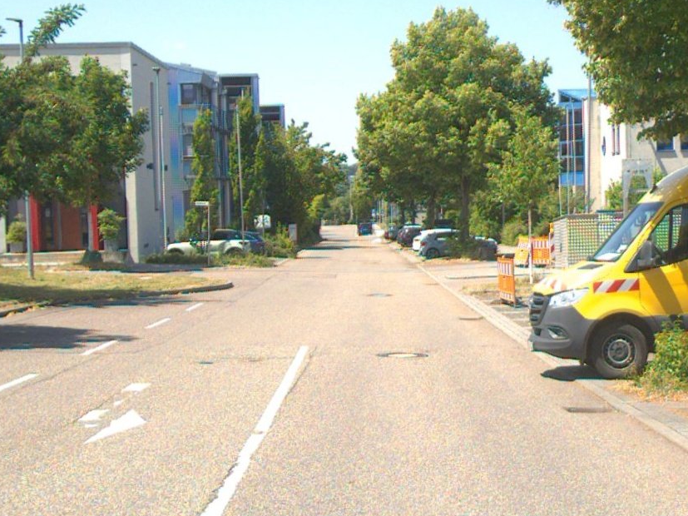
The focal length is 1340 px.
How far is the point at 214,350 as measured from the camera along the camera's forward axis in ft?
72.8

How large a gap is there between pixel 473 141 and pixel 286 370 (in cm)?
4403

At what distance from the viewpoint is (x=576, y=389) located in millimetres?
15537

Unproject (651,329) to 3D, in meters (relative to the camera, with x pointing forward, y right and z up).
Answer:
(16.64, 3.87, -0.86)

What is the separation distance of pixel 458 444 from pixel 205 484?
262 cm

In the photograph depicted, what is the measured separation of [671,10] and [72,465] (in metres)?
7.42

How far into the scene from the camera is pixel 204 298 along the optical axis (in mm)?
39323

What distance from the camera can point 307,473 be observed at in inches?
400

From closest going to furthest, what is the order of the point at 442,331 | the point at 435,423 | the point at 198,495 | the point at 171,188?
1. the point at 198,495
2. the point at 435,423
3. the point at 442,331
4. the point at 171,188

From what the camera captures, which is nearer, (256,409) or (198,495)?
(198,495)

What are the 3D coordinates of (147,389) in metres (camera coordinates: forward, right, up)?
(16.66, -2.38, -1.52)

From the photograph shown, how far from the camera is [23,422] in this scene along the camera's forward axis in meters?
13.7

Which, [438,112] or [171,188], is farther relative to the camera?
[171,188]

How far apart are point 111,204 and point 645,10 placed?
157ft

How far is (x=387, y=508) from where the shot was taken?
28.3 feet

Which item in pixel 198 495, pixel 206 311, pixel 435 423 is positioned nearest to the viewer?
pixel 198 495

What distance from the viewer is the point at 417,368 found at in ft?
60.9

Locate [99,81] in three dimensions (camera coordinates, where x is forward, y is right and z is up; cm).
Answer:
(5707, -1008, 698)

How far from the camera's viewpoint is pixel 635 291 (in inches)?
641

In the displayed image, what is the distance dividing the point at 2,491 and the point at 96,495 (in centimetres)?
74

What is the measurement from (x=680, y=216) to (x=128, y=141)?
43.4 meters

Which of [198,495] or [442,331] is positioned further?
[442,331]

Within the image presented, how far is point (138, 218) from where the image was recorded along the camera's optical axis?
208ft
